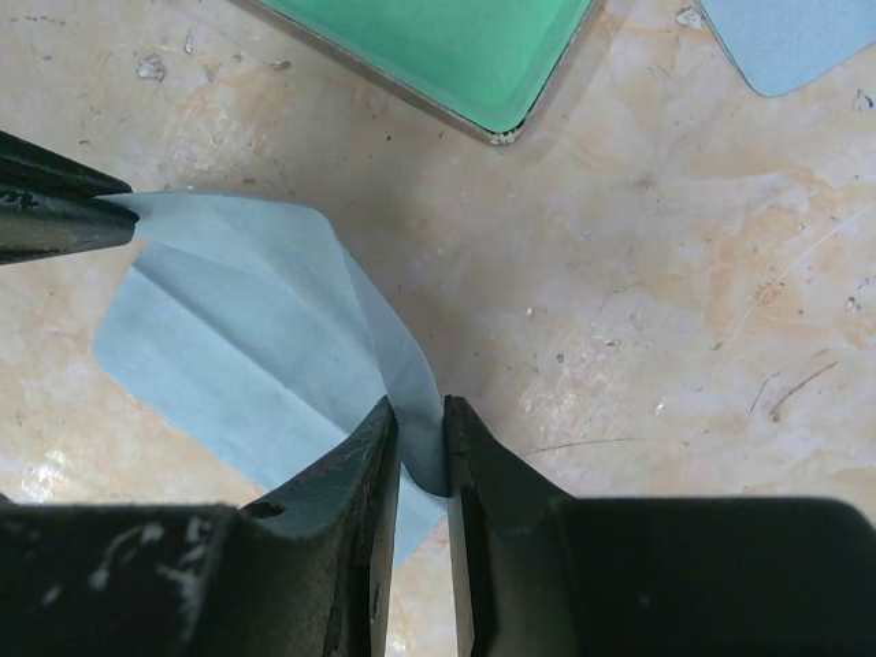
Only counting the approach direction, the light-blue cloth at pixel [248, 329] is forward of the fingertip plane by 3.9cm.
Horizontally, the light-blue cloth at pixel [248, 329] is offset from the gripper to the left.
